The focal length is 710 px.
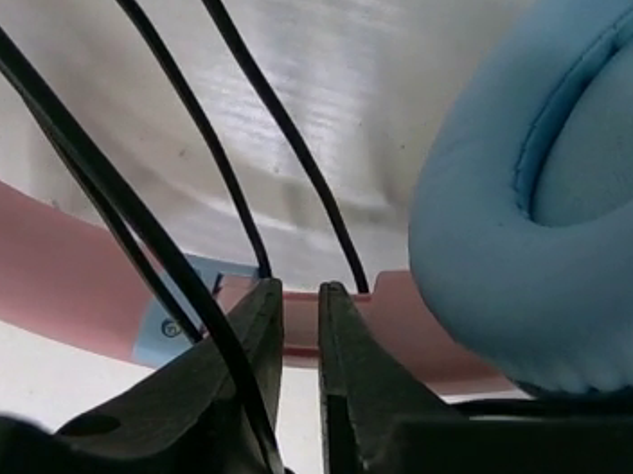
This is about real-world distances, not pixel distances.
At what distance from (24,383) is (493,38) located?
194 mm

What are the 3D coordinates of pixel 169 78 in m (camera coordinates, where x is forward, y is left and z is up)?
(0.165, 0.034, 0.037)

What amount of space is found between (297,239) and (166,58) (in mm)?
54

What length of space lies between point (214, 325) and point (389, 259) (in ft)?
0.246

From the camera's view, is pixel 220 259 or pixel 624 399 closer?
pixel 624 399

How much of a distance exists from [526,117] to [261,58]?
0.061 m

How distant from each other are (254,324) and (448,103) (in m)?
0.066

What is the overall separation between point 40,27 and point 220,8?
48mm

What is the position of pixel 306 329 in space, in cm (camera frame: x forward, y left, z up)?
(16.1, 0.2, -2.1)

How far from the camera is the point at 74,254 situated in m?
0.149

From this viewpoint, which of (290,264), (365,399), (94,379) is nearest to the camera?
(365,399)

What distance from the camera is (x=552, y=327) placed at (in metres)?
0.102

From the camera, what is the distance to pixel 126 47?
0.539 feet

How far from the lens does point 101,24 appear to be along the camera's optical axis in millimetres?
163

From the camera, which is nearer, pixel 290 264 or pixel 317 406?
pixel 290 264

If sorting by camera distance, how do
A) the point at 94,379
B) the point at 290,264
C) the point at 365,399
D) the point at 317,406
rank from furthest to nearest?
the point at 94,379 > the point at 317,406 > the point at 290,264 > the point at 365,399

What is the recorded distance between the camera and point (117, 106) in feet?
0.570

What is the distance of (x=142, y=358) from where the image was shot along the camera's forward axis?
0.500 ft

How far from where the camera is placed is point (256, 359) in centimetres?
10.7

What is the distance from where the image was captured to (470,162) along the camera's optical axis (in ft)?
0.415

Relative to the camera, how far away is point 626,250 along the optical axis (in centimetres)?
9.5

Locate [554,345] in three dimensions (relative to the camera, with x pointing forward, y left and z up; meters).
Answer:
(0.102, -0.035, -0.016)

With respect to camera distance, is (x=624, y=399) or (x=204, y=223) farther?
(x=204, y=223)
